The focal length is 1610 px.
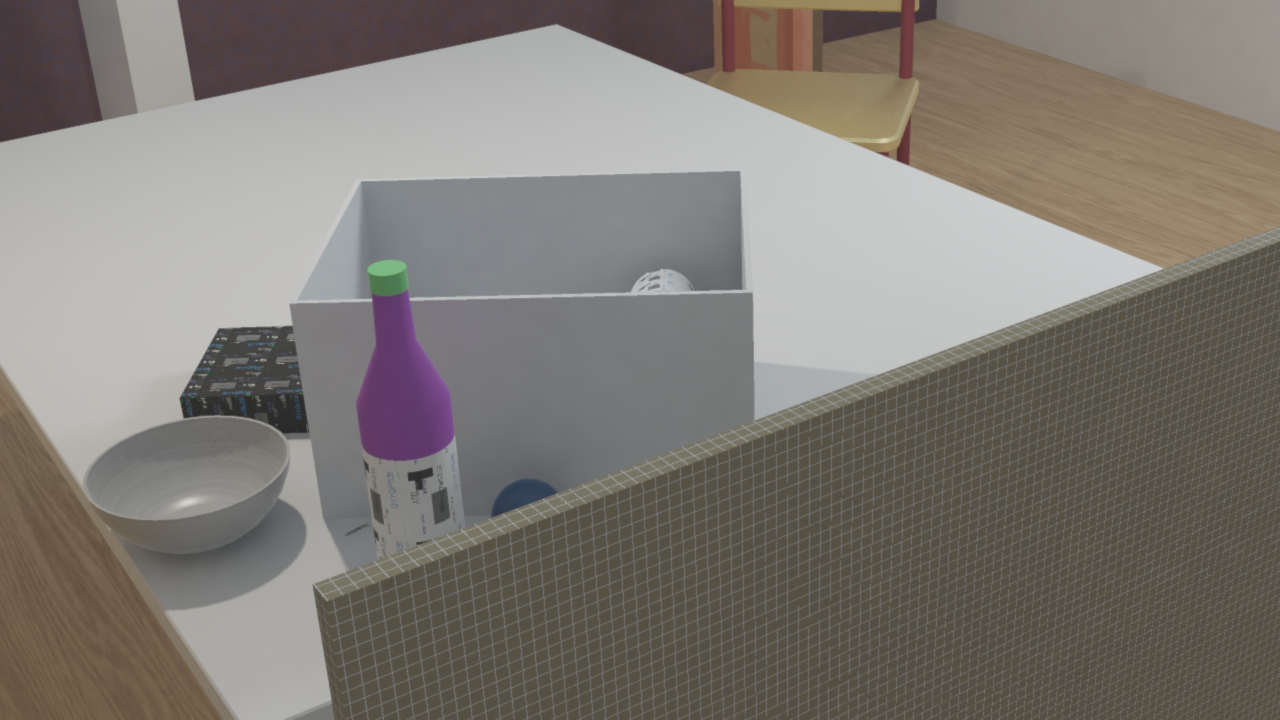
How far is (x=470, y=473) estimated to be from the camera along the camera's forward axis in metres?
1.461

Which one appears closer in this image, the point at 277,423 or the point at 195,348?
the point at 277,423

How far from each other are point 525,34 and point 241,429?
1.552 metres

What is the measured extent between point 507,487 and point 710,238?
0.399m

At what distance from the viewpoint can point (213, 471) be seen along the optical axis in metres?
1.533

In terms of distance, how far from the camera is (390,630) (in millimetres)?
913

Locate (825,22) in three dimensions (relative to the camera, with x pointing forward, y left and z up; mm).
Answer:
(5216, -601, 1094)

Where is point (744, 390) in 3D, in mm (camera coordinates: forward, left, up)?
(1412, -92, -27)

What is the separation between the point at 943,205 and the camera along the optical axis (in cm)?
210.6

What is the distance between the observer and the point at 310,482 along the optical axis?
1549 mm

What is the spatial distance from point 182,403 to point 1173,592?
3.153 ft

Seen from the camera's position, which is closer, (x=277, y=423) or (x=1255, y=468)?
(x=1255, y=468)

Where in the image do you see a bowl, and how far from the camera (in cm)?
(189, 482), 152.8 cm

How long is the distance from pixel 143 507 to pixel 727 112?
126.4 centimetres

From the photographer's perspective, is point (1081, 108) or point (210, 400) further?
point (1081, 108)

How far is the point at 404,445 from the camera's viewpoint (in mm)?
1274

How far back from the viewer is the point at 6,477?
2973mm

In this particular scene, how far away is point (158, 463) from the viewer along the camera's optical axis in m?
1.522
